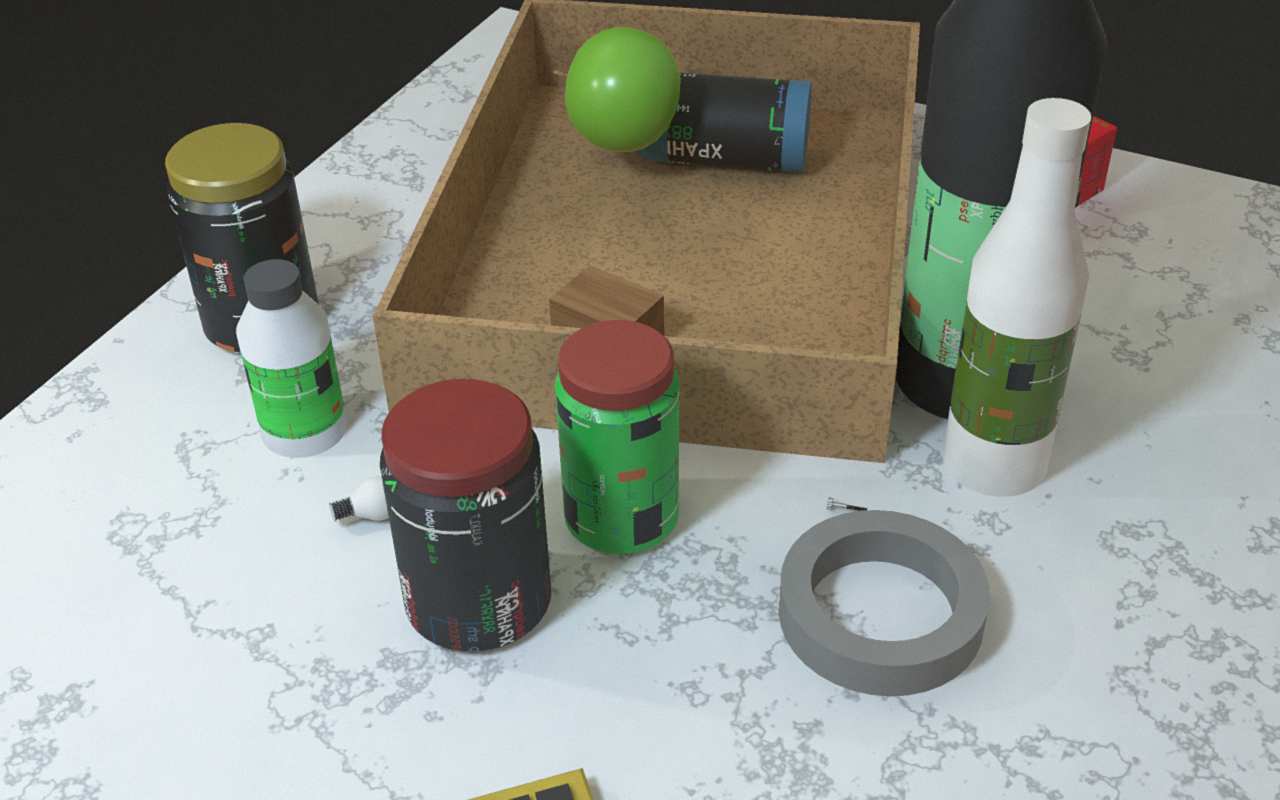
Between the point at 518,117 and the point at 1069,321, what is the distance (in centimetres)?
51.9

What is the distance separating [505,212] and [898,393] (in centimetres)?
32.2

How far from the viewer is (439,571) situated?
2.471 feet

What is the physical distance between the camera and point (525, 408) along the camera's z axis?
0.749m

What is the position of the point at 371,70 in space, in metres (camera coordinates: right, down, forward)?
(-0.478, -0.587, 2.746)

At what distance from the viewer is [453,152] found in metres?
1.021

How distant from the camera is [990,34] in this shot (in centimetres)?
77.3

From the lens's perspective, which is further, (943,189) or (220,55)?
(220,55)

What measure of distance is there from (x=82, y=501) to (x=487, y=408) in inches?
11.32

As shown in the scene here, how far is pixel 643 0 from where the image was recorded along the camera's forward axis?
2930mm

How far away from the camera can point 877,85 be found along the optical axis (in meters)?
1.178

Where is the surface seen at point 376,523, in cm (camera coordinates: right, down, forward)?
(-14.8, 7.0, 86.9)

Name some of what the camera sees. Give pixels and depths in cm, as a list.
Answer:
- bulb (362,502): 85.5 cm
- jar (618,436): 78.3 cm

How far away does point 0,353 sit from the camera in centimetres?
216.1

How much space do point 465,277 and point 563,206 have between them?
10.4 centimetres

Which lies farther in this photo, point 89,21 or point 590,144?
point 89,21

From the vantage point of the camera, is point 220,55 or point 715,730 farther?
point 220,55

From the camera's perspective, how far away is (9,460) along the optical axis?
913mm
